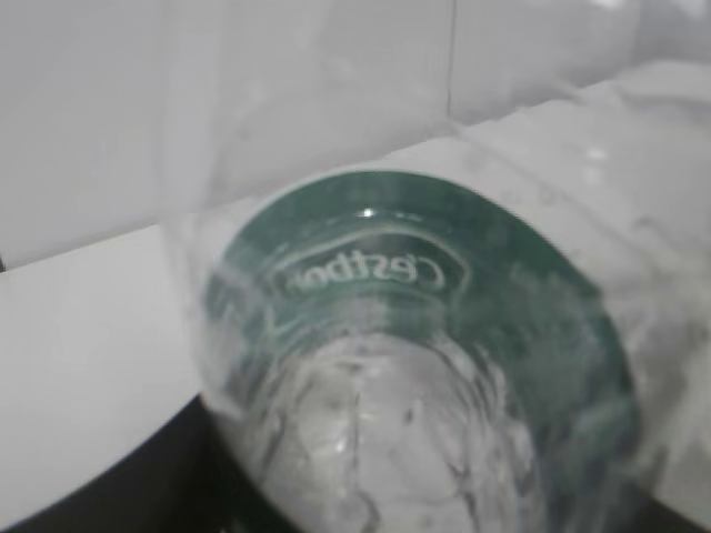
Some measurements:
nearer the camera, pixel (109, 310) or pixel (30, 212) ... Pixel (109, 310)
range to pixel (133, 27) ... 355 millimeters
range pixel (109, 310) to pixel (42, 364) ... 46 millimeters
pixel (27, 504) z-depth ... 205 millimeters
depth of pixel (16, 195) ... 350 millimeters
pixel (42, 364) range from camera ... 264 millimeters
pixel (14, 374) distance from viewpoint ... 258 millimeters
